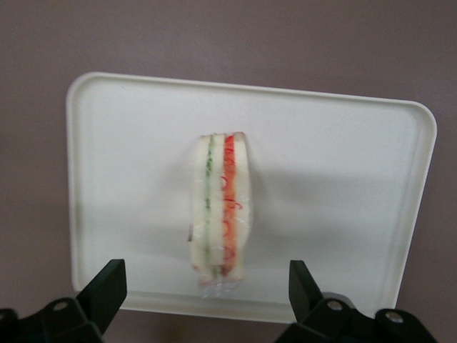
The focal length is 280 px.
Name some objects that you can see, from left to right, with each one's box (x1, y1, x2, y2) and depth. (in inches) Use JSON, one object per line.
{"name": "white tray", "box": [66, 73, 436, 322], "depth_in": 11.9}
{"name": "wrapped sandwich", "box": [191, 132, 251, 290], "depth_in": 9.2}

